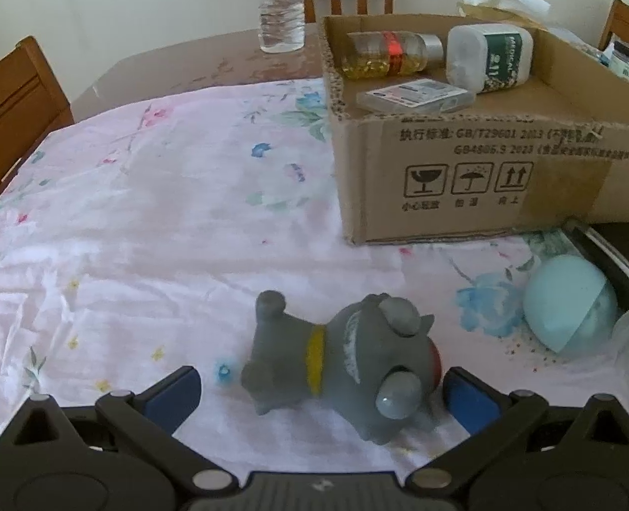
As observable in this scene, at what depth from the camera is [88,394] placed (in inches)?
5.90

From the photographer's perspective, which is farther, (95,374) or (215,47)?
(215,47)

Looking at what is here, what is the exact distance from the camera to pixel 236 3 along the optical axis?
1.015 meters

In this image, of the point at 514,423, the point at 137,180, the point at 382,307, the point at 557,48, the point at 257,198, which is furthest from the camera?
the point at 557,48

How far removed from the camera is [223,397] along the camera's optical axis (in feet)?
0.491

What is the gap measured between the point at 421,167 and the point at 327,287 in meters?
0.073

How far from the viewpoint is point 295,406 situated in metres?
0.146

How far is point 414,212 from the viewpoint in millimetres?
182

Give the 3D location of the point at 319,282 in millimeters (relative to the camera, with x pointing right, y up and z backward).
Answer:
(2, -13, -186)

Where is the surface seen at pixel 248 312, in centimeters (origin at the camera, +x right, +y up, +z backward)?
(-3.2, -2.7, -17.8)

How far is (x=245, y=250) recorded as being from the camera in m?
0.204

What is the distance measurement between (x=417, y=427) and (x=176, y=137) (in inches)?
11.28

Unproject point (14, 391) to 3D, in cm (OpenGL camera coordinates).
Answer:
(-16.9, -7.2, -14.8)

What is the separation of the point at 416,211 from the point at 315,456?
4.88 inches

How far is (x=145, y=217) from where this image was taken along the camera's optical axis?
0.230 meters

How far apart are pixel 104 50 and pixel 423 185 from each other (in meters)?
1.417

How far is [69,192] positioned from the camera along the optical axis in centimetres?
26.5

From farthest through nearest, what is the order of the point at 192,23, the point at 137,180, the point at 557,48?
the point at 192,23
the point at 557,48
the point at 137,180

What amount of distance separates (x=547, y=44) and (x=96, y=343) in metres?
0.480

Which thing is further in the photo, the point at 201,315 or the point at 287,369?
the point at 201,315

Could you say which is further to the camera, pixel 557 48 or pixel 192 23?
pixel 192 23

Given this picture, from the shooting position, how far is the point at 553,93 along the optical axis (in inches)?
12.07

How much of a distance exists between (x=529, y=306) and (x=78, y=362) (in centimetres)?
22.8
